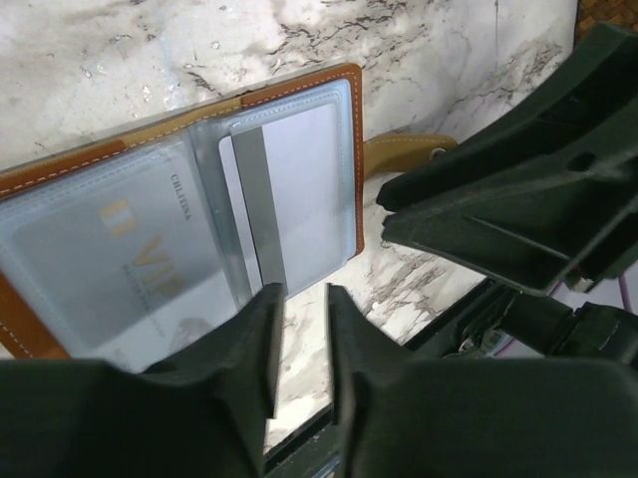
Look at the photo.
<question>Is 2.9 centimetres more than the distance from the fingertips to the grey card marked VIP @ 130,259? Reply YES or NO.</question>
<answer>NO.</answer>
